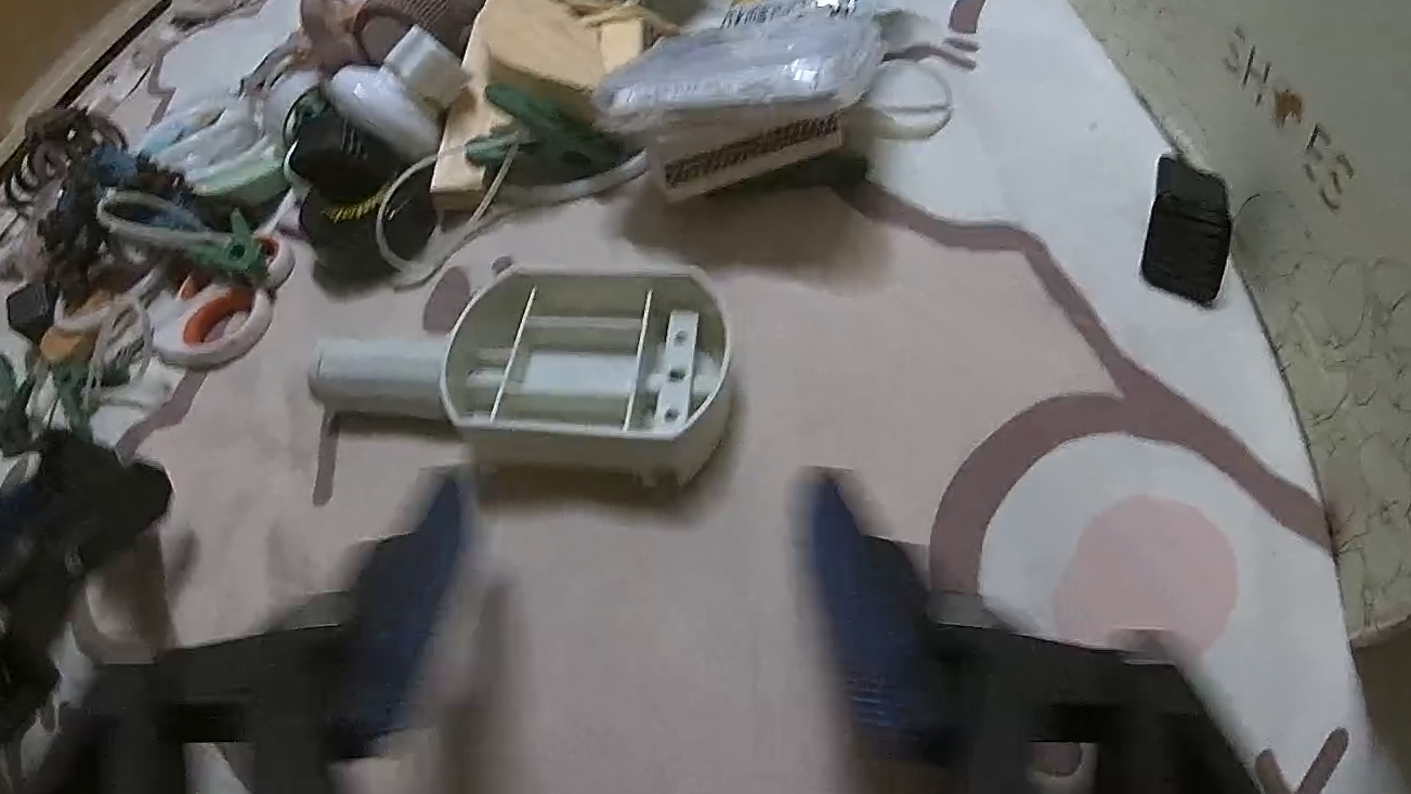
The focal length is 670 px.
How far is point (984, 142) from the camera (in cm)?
18.7
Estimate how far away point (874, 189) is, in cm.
18.5
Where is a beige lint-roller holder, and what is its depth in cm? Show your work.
Pixel: (593, 362)
Endpoints: (516, 464), (536, 268)
Size in pixels = √((536 - 516)² + (464 - 268)²) = 197 px
Physical size ≈ 4.4 cm
Depth = focal length × physical size / size in pixels = 670 × 4.4 / 197 = 15.0 cm
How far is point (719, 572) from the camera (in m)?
0.12
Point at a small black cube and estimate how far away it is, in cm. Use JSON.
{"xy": [1186, 229], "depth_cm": 12.9}
